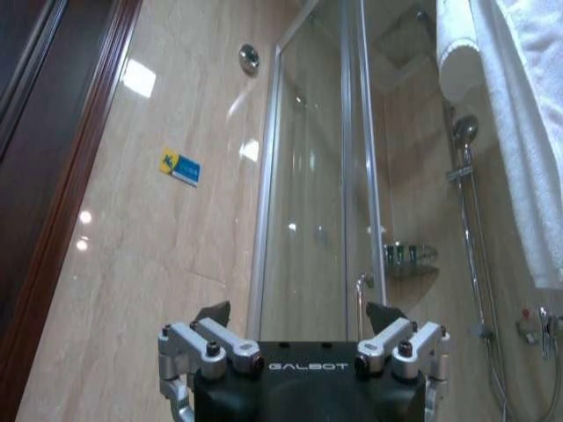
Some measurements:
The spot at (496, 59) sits sixty centimetres from the camera.
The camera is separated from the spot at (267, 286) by ninety-three centimetres.
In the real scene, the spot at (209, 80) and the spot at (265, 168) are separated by thirty-one centimetres, point to point.
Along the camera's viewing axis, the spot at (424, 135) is one hundred fifty-four centimetres out.
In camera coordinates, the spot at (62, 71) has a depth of eighty-five centimetres.
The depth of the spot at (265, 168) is one hundred nine centimetres.
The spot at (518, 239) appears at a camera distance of one hundred nine centimetres.
